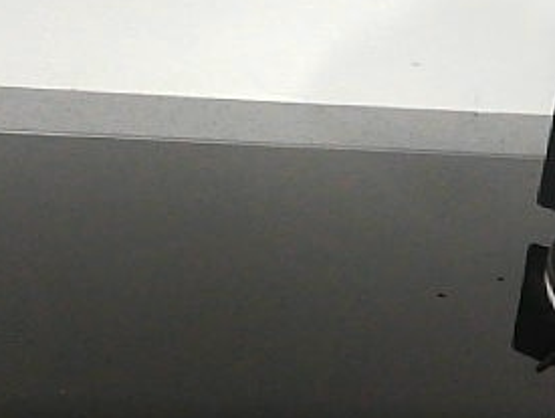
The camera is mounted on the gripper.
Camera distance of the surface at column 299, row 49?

22.1 inches

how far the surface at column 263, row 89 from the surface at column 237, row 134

2.6 inches

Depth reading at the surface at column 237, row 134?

20.1 inches

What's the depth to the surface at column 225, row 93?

22.4 inches

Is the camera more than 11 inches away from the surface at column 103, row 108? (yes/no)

yes

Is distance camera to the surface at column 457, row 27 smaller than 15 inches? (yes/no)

no

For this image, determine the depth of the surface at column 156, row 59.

22.0 inches

